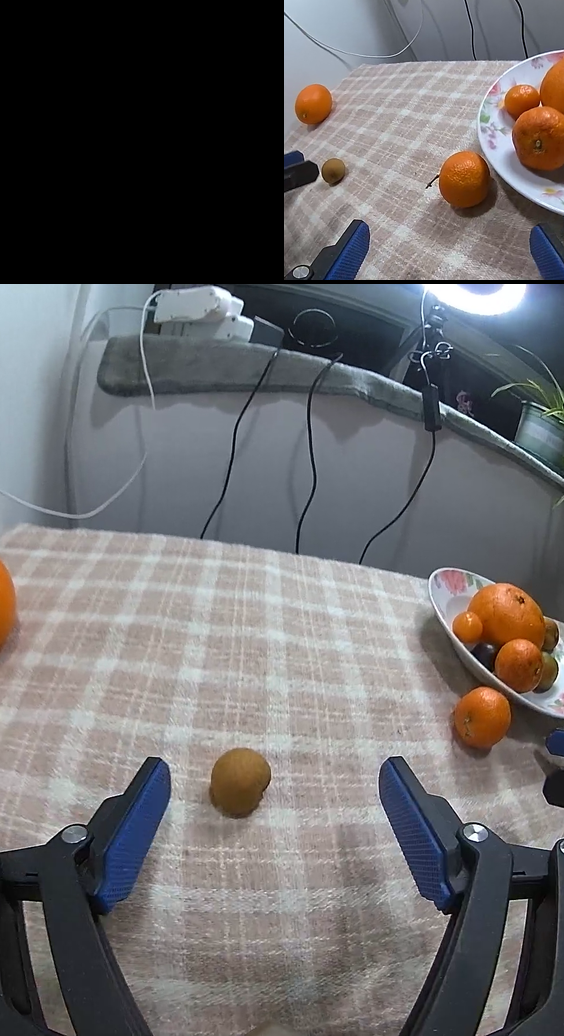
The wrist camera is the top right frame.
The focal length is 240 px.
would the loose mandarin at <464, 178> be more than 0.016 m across yes
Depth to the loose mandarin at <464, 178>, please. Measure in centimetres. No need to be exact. 14
